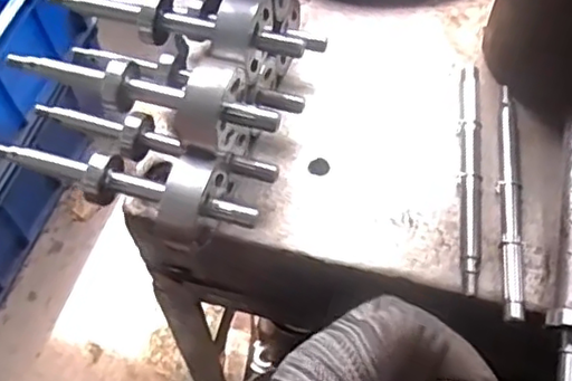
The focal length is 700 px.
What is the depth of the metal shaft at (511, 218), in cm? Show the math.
Opposite edges: (506, 88), (514, 322)
Physical size: about 14.3 cm
Size in the image = sqrt((514 - 506)^2 + (322 - 88)^2) = 234 px
Depth = focal length * physical size / size in the image = 700 * 14.3 / 234 = 42.8 cm
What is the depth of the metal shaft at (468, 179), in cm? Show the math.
Opposite edges: (470, 65), (468, 295)
Physical size: about 14.4 cm
Size in the image = sqrt((470 - 468)^2 + (295 - 65)^2) = 230 px
Depth = focal length * physical size / size in the image = 700 * 14.4 / 230 = 43.8 cm
